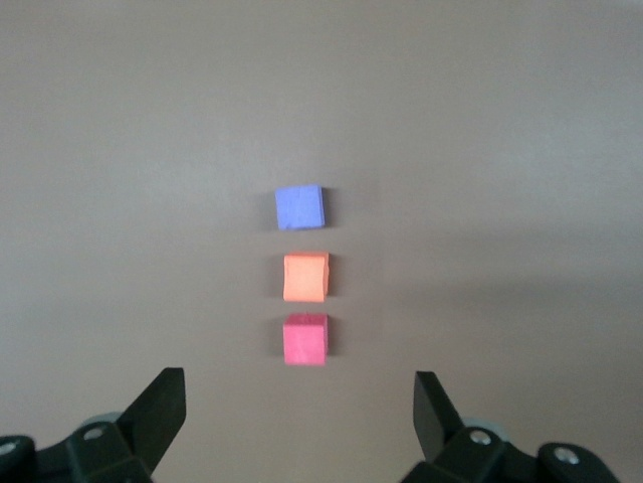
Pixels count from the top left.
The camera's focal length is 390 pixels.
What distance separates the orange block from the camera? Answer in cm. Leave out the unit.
56.5
